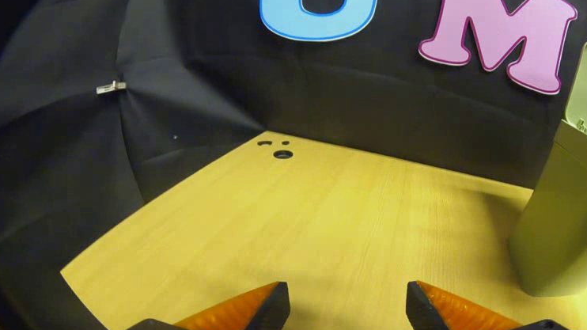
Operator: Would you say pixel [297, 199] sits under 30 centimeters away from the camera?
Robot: No.
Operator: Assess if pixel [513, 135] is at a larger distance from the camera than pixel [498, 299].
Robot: Yes.
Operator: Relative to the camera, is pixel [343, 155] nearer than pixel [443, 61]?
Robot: No.
